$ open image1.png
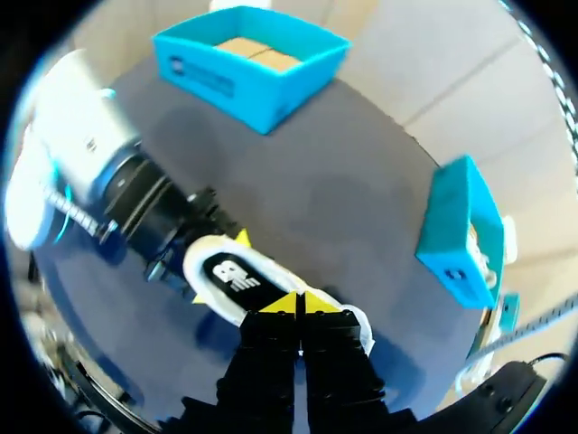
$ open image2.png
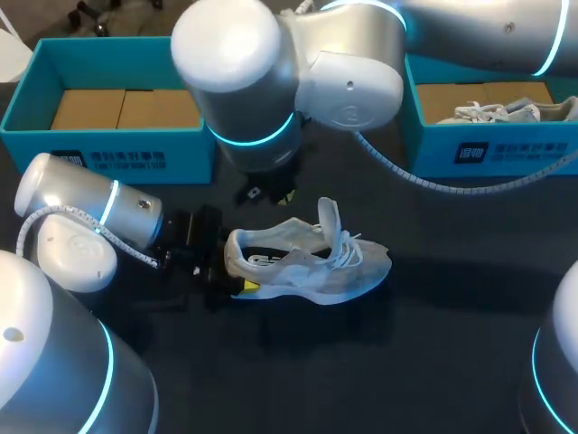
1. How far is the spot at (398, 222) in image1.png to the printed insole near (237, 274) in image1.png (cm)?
34.2
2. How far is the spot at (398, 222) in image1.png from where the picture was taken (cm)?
38.3
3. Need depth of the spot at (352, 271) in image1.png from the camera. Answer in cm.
32.7
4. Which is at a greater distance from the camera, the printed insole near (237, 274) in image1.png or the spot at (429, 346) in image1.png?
spot at (429, 346) in image1.png
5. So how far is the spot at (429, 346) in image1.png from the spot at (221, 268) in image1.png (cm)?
56.0
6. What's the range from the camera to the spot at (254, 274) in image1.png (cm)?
23.7
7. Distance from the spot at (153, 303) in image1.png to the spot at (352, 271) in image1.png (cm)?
35.2
